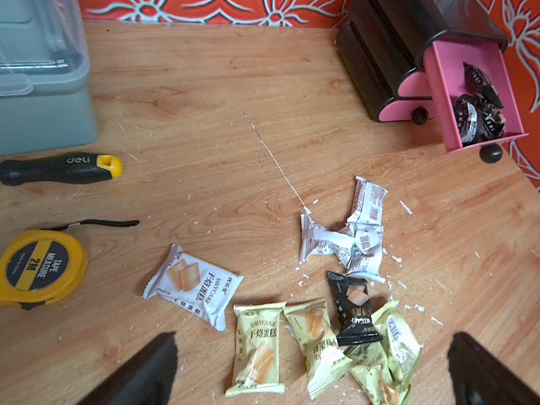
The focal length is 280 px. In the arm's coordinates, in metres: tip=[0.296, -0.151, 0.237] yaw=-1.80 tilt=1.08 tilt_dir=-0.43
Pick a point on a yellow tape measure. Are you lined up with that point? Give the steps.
Yellow tape measure: at (40, 269)
Spot straight below the gripper: (231, 367)
Error right in the picture ≈ -0.172 m
Error up in the picture ≈ 0.066 m
Picture right, in the arm's axes = (cos(yaw), sin(yaw)) = (cos(-1.80), sin(-1.80)) = (-0.227, -0.974)
Picture up, in the arm's axes = (-sin(yaw), cos(yaw)) = (0.974, -0.227)
Move = error right × picture right + error up × picture up = -0.172 × (-0.227, -0.974) + 0.066 × (0.974, -0.227) = (0.103, 0.153) m
Target = tip + move = (0.296, -0.151) + (0.103, 0.153) = (0.399, 0.002) m
Length of the move = √(0.103² + 0.153²) = 0.184 m
Lined up (within 0.02 m)? 0.184 ≥ 0.02, so no
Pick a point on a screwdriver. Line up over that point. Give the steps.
Screwdriver: at (73, 167)
Spot straight below the gripper: (231, 367)
Error right in the picture ≈ -0.183 m
Error up in the picture ≈ 0.160 m
Picture right, in the arm's axes = (cos(yaw), sin(yaw)) = (cos(-1.80), sin(-1.80)) = (-0.227, -0.974)
Picture up, in the arm's axes = (-sin(yaw), cos(yaw)) = (0.974, -0.227)
Move = error right × picture right + error up × picture up = -0.183 × (-0.227, -0.974) + 0.160 × (0.974, -0.227) = (0.197, 0.142) m
Target = tip + move = (0.296, -0.151) + (0.197, 0.142) = (0.493, -0.009) m
Length of the move = √(0.197² + 0.142²) = 0.243 m
Lined up to begin with (within 0.02 m)? 0.243 ≥ 0.02, so no
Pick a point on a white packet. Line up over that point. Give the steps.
White packet: at (188, 282)
Spot straight below the gripper: (231, 367)
Error right in the picture ≈ -0.052 m
Error up in the picture ≈ 0.066 m
Picture right, in the arm's axes = (cos(yaw), sin(yaw)) = (cos(-1.80), sin(-1.80)) = (-0.227, -0.974)
Picture up, in the arm's axes = (-sin(yaw), cos(yaw)) = (0.974, -0.227)
Move = error right × picture right + error up × picture up = -0.052 × (-0.227, -0.974) + 0.066 × (0.974, -0.227) = (0.076, 0.036) m
Target = tip + move = (0.296, -0.151) + (0.076, 0.036) = (0.372, -0.115) m
Length of the move = √(0.076² + 0.036²) = 0.084 m
Lined up to begin with (within 0.02 m)? 0.084 ≥ 0.02, so no
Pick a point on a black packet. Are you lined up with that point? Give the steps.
Black packet: at (358, 332)
Spot straight below the gripper: (231, 367)
Error right in the picture ≈ 0.131 m
Error up in the picture ≈ 0.031 m
Picture right, in the arm's axes = (cos(yaw), sin(yaw)) = (cos(-1.80), sin(-1.80)) = (-0.227, -0.974)
Picture up, in the arm's axes = (-sin(yaw), cos(yaw)) = (0.974, -0.227)
Move = error right × picture right + error up × picture up = 0.131 × (-0.227, -0.974) + 0.031 × (0.974, -0.227) = (0.000, -0.135) m
Target = tip + move = (0.296, -0.151) + (0.000, -0.135) = (0.296, -0.286) m
Length of the move = √(0.000² + (-0.135)²) = 0.135 m
Lined up (within 0.02 m)? 0.135 ≥ 0.02, so no
